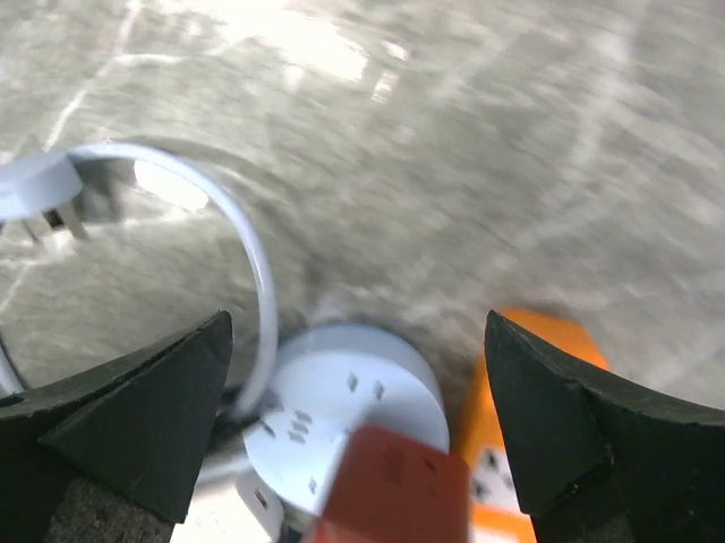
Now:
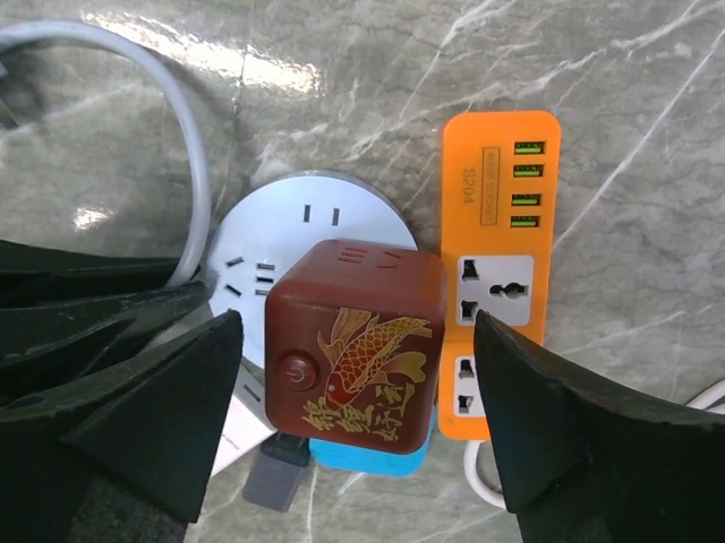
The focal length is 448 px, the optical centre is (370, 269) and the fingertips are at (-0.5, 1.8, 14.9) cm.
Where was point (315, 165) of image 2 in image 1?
[370, 321]
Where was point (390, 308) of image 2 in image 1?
out of view
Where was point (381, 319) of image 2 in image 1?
out of view
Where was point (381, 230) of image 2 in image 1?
[419, 412]
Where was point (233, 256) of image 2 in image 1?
[278, 402]
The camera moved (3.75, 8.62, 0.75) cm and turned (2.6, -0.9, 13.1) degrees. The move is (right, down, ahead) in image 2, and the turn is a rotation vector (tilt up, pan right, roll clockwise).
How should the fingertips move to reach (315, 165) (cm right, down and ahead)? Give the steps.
Match in image 1: (370, 321)
Lens distortion: small
With the camera's turn undone = (370, 321) rotated by (-2.6, 0.9, -13.1) degrees = (391, 339)
Parallax in y = 339 - 165 = 174 px
Pixels from centre = 339 - 269 = 70 px
Depth = (focal length * move down - pixels from centre * move ahead) / parallax = (448 * 8.62 - 70 * 0.75) / 174 = (3861.76 - 52.5) / 174 = 3809.26 / 174 = 21.9 cm
Right of the camera = (x - centre x) * depth / focal length = (315 - 370) * 21.9 / 448 = -2.7 cm
Down from the camera = (y - centre y) * depth / focal length = (165 - 269) * 21.9 / 448 = -5.1 cm
From the fingertips = (right, down, depth) - fingertips = (-2.7, -5.1, 21.9) - (-0.5, 1.8, 14.9) = (-2.2, -6.9, 7.0) cm
Between the fingers? no
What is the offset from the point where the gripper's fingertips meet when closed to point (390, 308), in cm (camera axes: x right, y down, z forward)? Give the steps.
Match in image 1: out of view, so can't triangulate
Depth by eye ~ 13.2 cm
Right of the camera = (x - centre x) * depth / focal length = (390 - 370) * 13.2 / 448 = 0.6 cm
Down from the camera = (y - centre y) * depth / focal length = (308 - 269) * 13.2 / 448 = 1.1 cm
From the fingertips = (right, down, depth) - fingertips = (0.6, 1.1, 13.2) - (-0.5, 1.8, 14.9) = (1.1, -0.7, -1.7) cm
Between the fingers? maybe
